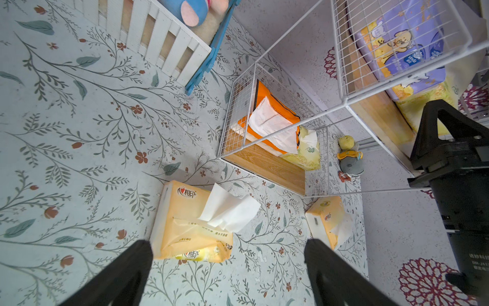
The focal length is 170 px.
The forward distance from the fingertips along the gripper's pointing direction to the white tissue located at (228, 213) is 11.9 cm.
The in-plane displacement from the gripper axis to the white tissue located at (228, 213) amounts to 0.6 cm left and 9.5 cm down.
